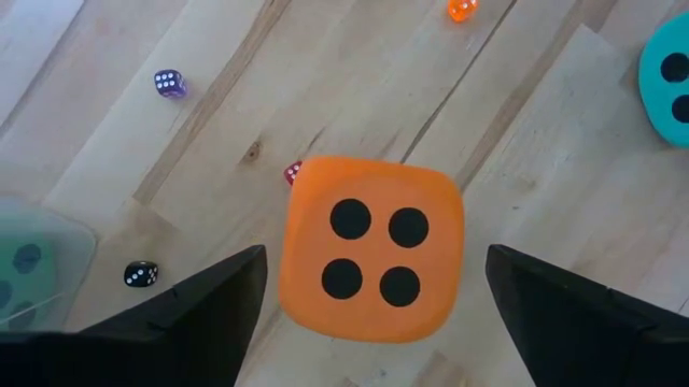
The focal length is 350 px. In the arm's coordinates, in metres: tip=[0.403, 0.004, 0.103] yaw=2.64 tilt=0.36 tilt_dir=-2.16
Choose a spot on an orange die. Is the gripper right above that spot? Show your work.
Orange die: at (370, 249)
Where the gripper would land: (369, 242)
Gap right in the picture ≈ 0.001 m
Gap up in the picture ≈ -0.003 m
Picture right, in the arm's axes = (cos(yaw), sin(yaw)) = (cos(2.64), sin(2.64)) = (-0.877, 0.481)
Picture up, in the arm's axes = (-sin(yaw), cos(yaw)) = (-0.481, -0.877)
Move = gap right × picture right + gap up × picture up = 0.001 × (-0.877, 0.481) + (-0.003) × (-0.481, -0.877) = (0.001, 0.003) m
Target = tip + move = (0.403, 0.004) + (0.001, 0.003) = (0.404, 0.007) m
Length of the move = √(0.001² + 0.003²) = 0.003 m
Lined up (within 0.02 m)? 0.003 < 0.02, so yes
